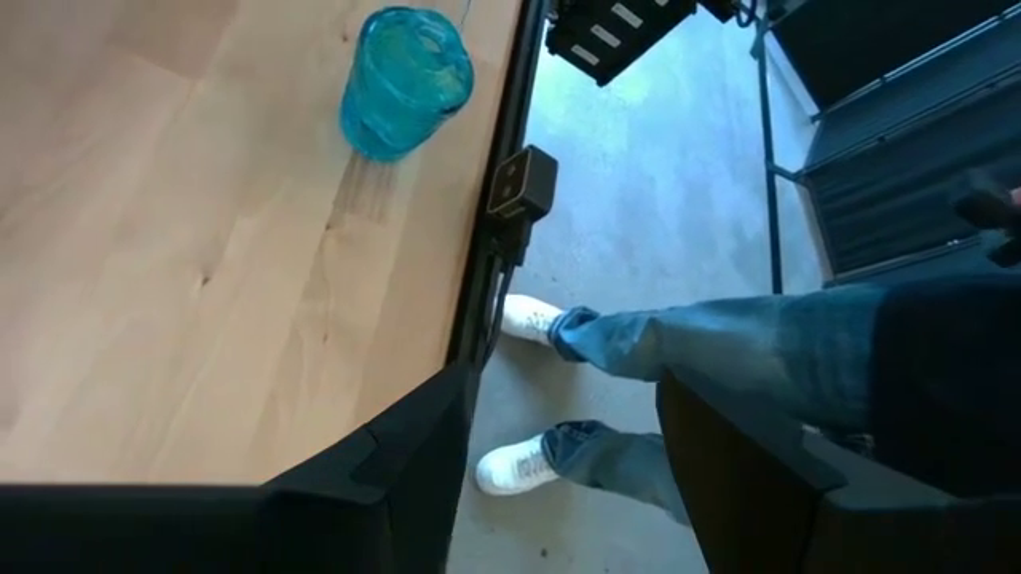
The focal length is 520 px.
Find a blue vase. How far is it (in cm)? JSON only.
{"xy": [412, 74], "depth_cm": 28.4}
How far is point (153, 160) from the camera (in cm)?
27.8
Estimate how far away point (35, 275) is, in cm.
23.9
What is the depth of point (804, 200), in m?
2.434
